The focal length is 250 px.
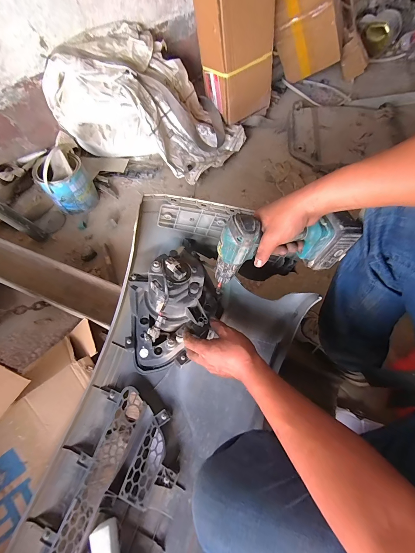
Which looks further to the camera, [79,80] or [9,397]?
[79,80]

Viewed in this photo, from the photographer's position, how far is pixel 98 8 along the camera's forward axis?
907 mm

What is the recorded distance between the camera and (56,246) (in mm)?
893

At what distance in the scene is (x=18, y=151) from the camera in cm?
104.9

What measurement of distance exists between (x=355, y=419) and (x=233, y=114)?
117.9 centimetres

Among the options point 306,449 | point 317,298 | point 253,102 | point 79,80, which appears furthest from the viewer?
point 253,102

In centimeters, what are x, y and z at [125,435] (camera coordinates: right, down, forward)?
(-19.6, 38.0, 59.9)

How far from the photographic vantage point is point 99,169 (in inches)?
41.54

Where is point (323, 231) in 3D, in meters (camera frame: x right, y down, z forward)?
(0.199, -0.077, 0.430)

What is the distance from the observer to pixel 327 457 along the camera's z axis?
0.956 feet

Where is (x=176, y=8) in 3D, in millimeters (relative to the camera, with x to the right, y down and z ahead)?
(-135, -1161, 1088)

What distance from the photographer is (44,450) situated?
60.2 centimetres

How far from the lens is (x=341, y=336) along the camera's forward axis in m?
0.564

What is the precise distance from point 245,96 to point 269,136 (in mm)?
189

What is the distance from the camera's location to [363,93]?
1230 mm

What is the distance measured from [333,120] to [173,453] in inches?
53.62

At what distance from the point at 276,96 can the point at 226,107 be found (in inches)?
13.35

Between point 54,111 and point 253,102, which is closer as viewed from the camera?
point 54,111

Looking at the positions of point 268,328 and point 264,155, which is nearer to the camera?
point 268,328

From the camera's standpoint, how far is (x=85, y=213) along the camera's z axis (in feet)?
3.138

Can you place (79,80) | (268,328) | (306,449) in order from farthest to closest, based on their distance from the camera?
1. (79,80)
2. (268,328)
3. (306,449)

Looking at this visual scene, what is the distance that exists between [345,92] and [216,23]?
2.356ft

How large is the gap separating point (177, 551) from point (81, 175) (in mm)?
1051
